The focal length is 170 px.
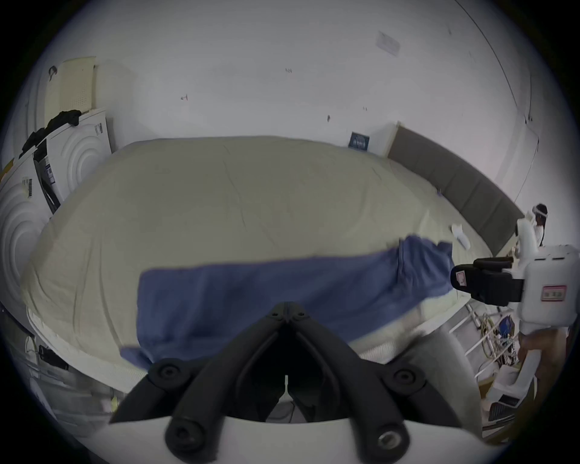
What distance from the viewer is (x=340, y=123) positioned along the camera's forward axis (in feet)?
3.424

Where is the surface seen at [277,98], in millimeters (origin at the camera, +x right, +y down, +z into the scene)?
(-82, -846, 858)

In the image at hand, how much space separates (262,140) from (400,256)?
2.829 ft

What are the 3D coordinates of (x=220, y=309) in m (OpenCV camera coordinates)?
(-0.094, 0.104, 0.205)

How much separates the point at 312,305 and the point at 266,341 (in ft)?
0.593

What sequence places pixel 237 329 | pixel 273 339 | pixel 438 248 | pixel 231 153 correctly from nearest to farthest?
pixel 273 339
pixel 237 329
pixel 438 248
pixel 231 153

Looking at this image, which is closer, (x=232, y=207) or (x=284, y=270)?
(x=284, y=270)

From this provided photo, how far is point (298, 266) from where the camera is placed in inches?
11.04

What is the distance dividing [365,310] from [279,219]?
252 millimetres

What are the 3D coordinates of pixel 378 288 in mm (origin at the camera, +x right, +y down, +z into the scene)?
(154, 97, 265)

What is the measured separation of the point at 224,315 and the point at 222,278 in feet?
0.190

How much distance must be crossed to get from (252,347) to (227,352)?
0.012 m

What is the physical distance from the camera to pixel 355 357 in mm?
54

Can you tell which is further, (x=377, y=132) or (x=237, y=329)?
(x=377, y=132)

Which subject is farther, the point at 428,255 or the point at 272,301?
the point at 428,255

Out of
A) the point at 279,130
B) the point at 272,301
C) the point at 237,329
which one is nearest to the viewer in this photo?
the point at 237,329

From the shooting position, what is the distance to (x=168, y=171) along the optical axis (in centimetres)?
46.9

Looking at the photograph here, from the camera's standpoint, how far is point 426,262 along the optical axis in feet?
0.953

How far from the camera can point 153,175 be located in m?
0.440

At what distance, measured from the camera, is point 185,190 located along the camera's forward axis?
400 millimetres

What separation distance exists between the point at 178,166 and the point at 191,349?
589 millimetres

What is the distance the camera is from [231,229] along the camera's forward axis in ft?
1.085

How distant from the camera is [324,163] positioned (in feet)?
2.299
